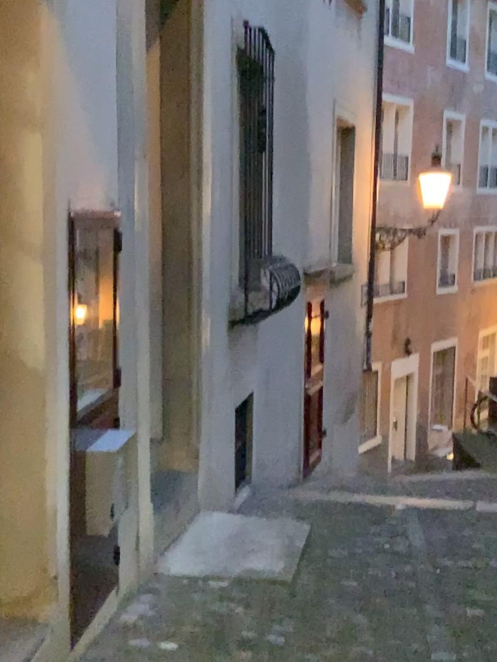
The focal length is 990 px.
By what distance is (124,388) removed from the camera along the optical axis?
3.86m

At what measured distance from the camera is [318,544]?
16.1ft

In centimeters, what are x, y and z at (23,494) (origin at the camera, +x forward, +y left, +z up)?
(303, 70, -51)

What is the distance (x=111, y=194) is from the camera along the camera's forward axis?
3691mm

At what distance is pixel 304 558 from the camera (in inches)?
184

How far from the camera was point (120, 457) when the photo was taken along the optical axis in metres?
3.79

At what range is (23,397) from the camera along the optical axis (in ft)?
9.88

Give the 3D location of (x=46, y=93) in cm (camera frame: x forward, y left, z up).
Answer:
(295, 60, 71)

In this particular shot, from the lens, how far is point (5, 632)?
9.91 ft

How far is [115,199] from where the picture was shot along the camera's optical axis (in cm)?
374

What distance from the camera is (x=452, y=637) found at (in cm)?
376
